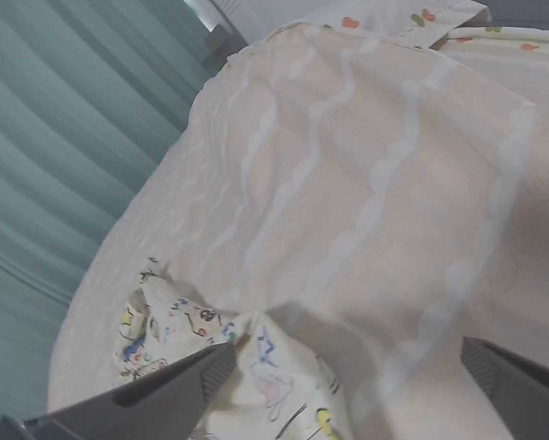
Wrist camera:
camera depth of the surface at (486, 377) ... 5.3 cm
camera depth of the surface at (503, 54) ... 16.4 cm
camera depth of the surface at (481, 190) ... 11.7 cm
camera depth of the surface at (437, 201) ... 13.2 cm
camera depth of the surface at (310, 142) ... 22.1 cm
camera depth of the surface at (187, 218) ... 41.9 cm
